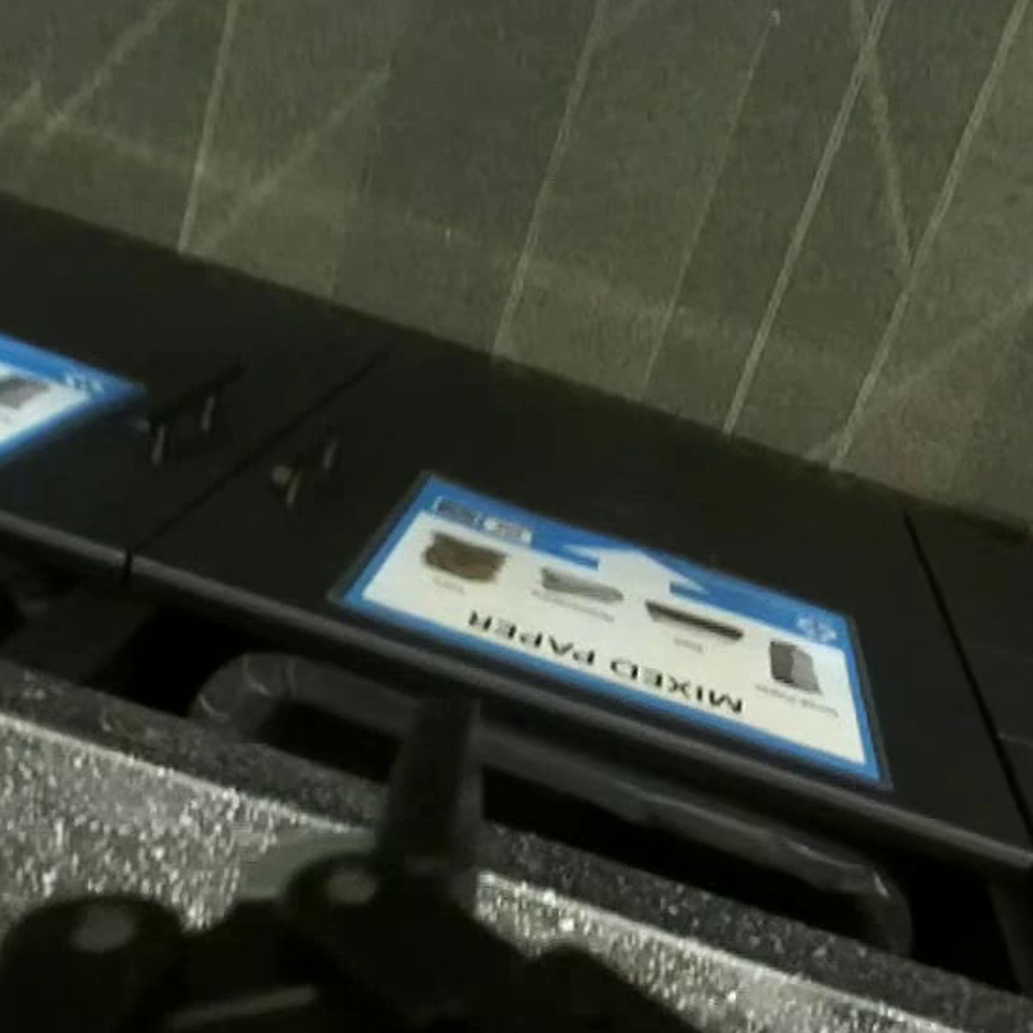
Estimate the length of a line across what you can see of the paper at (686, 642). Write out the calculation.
True span ~ 27.9 cm
Opposite edges: (384, 541), (865, 703)
Span in the image = sqrt((865 - 384)**2 + (703 - 541)**2) = 508 px
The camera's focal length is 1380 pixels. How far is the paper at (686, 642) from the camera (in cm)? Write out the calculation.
Depth = focal length * true span / span in the image = 1380 * 27.9 / 508 = 75.8 cm
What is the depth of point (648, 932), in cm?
48.1
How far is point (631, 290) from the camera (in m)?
1.249
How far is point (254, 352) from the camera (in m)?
1.029
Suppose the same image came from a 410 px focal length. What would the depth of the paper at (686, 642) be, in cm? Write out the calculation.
Depth = focal length * true span / span in the image = 410 * 27.9 / 508 = 22.5 cm
